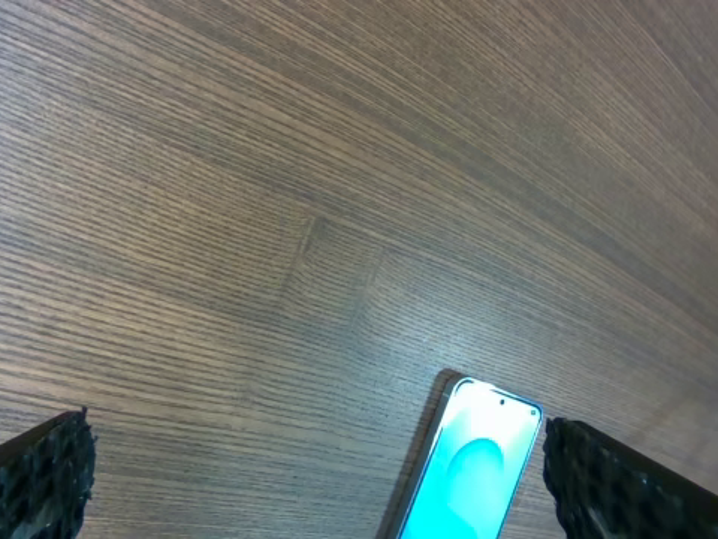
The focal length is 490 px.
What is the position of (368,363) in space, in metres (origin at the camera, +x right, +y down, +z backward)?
(0.004, 0.043, -0.224)

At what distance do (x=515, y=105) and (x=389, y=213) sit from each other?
9.6 centimetres

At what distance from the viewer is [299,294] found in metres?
0.203

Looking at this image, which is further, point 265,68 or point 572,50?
point 572,50

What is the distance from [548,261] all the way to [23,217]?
25.2 cm

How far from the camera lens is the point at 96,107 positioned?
0.158 meters

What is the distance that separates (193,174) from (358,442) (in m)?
0.140

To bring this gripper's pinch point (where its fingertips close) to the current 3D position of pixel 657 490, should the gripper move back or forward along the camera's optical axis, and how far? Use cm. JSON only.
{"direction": "back", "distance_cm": 2.5}

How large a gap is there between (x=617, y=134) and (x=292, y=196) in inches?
8.51

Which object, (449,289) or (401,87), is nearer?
(401,87)

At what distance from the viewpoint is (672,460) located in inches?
14.71

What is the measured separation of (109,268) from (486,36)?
20.4 centimetres

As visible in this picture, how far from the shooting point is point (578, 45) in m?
0.276

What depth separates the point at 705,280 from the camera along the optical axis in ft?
1.217

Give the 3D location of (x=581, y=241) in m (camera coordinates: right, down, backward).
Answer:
(0.130, -0.016, -0.294)

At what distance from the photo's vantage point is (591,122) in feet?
0.947

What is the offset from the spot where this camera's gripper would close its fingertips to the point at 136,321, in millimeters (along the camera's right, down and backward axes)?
(-74, -15, -76)

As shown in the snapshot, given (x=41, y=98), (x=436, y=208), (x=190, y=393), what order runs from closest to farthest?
(x=41, y=98), (x=190, y=393), (x=436, y=208)

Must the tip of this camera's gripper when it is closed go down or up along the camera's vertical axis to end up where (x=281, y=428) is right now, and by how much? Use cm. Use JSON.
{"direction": "down", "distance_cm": 3.4}

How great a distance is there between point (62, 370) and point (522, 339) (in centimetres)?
22.6

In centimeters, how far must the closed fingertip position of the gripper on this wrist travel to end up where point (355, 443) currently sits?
13.8

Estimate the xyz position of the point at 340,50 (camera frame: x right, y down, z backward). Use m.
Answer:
(-0.008, -0.092, -0.202)

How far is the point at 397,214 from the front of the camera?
0.225 meters

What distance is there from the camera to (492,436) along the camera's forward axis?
0.849ft

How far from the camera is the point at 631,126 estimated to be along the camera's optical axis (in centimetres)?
30.8

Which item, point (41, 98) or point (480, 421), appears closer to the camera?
point (41, 98)

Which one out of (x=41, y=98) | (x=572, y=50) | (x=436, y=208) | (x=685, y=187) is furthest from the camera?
(x=685, y=187)
